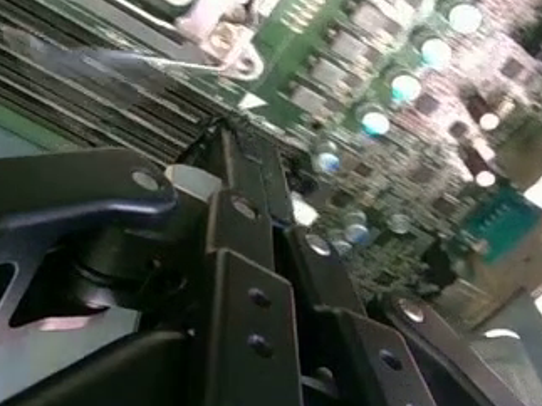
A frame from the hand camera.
the thin metal socket lever at (188, 66) range from camera - 0.214 meters
depth of point (316, 281) - 0.117 meters
point (463, 232) camera depth - 0.260 meters
point (334, 324) to the thin metal socket lever at (188, 66) straight line - 0.132 meters
est. distance point (104, 4) to point (316, 281) - 0.125 meters
